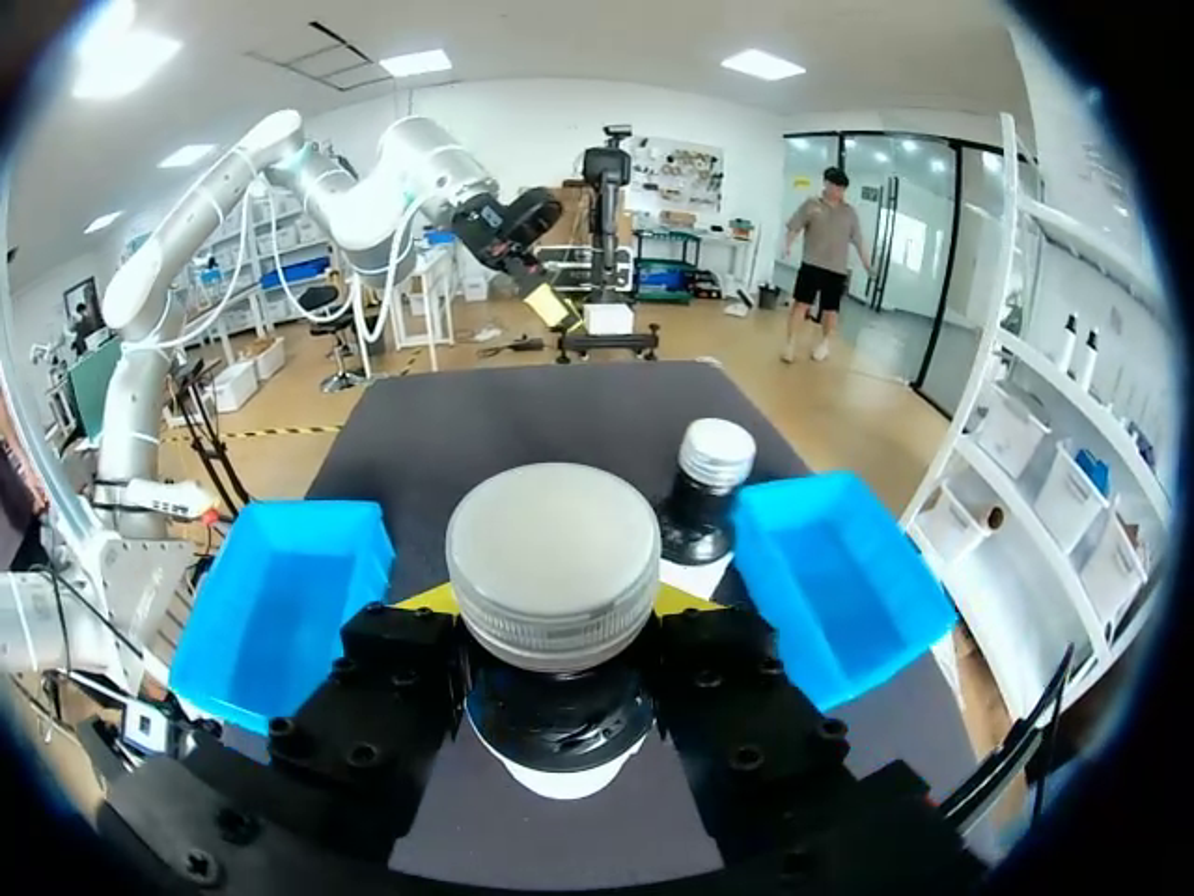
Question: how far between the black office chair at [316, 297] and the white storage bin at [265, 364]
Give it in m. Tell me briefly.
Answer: About 0.765 m, straight-line.

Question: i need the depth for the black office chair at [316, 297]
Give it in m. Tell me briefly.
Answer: Close to 2.086 m.

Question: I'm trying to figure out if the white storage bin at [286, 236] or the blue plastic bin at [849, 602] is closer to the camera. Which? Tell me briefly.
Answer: the blue plastic bin

